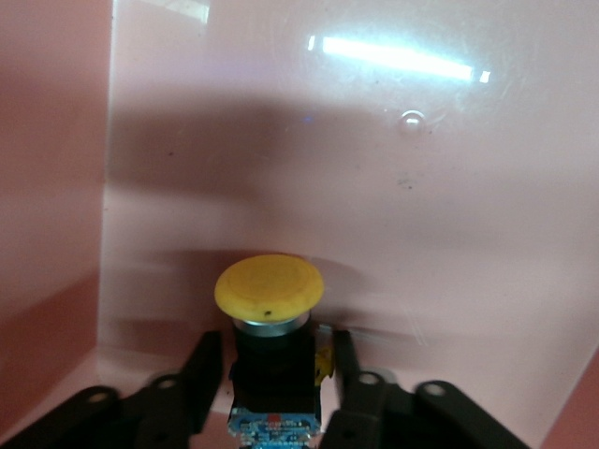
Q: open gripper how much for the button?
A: about 39 millimeters
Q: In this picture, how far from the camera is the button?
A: about 125 millimeters
